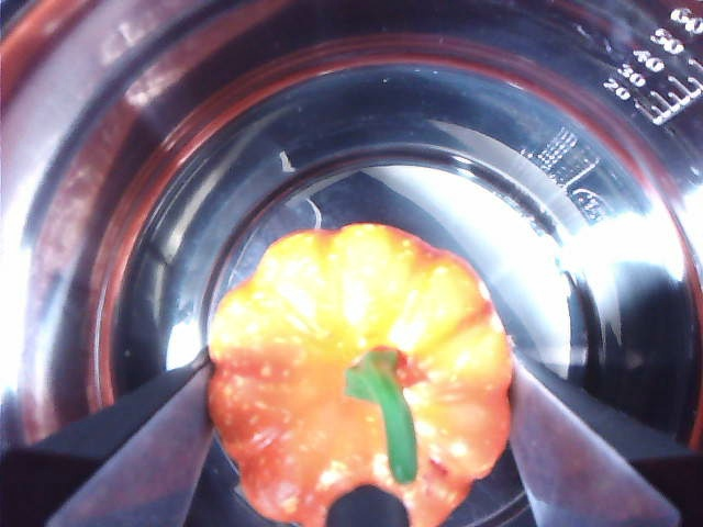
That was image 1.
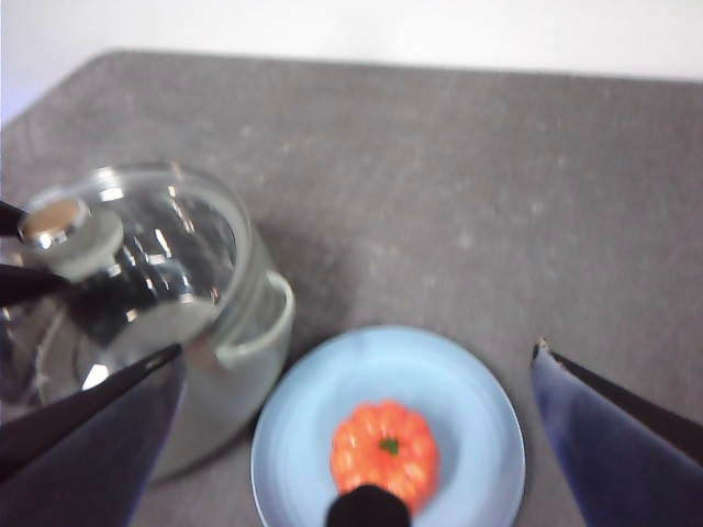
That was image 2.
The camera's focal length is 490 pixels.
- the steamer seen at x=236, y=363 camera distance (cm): 33.3
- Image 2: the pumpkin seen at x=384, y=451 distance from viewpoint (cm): 33.2
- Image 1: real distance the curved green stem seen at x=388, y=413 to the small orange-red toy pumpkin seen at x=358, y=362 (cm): 1.4
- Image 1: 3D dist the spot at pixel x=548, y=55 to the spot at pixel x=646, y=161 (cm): 4.2
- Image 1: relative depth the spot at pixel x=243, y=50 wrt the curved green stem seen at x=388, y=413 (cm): 4.7
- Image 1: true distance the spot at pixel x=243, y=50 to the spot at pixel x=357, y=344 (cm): 8.9
